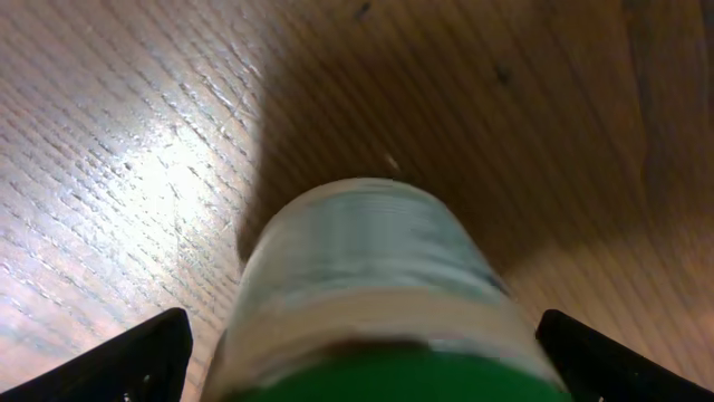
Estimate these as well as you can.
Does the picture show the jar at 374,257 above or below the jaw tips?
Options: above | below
above
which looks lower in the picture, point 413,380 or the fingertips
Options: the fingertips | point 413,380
point 413,380
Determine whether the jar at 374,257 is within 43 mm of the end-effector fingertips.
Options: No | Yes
Yes
